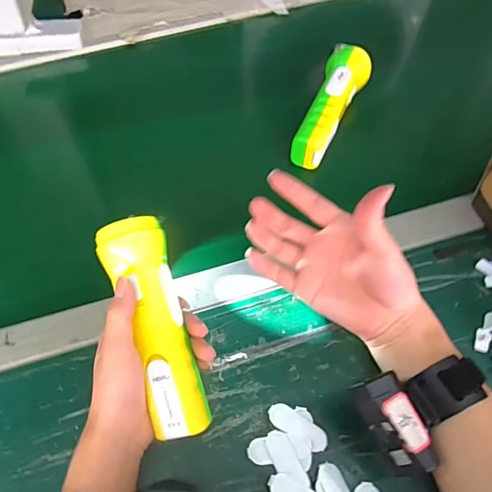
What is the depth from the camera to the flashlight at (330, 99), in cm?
49.5
